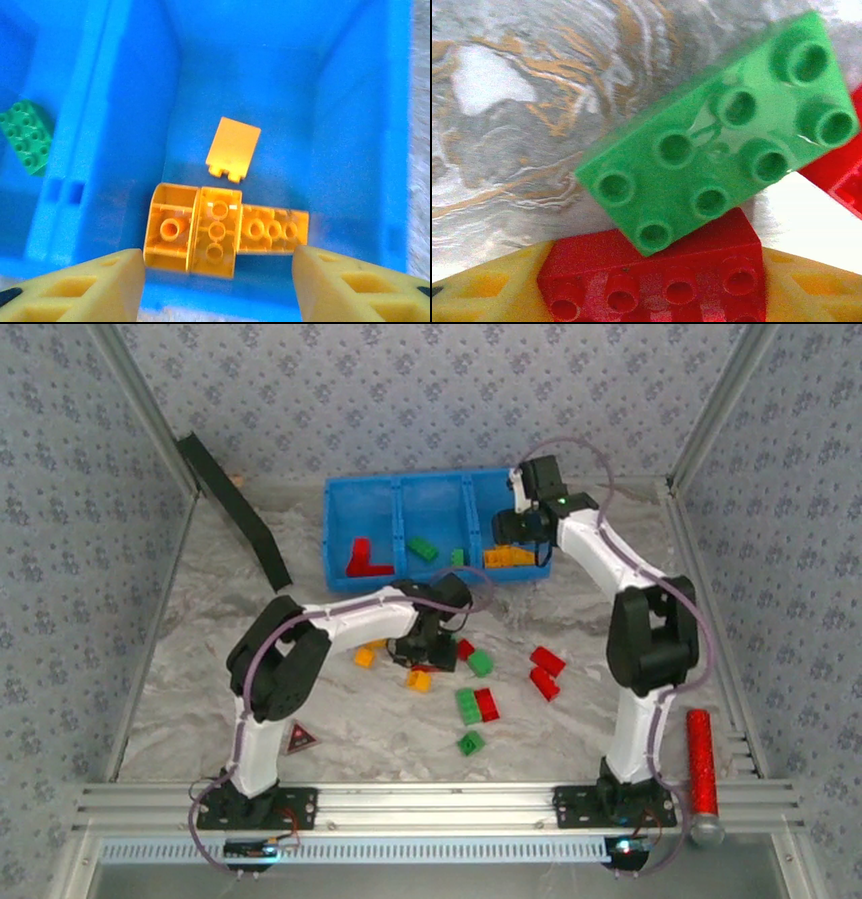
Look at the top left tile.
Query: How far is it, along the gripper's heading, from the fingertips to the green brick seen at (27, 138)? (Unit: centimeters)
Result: Along the tool axis, the green brick seen at (27, 138) sits beyond the tool tip by 14.3 centimeters.
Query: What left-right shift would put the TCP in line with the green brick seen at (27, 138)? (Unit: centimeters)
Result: Relative to the jaws, the side-to-side position of the green brick seen at (27, 138) is 16.3 centimeters to the left.
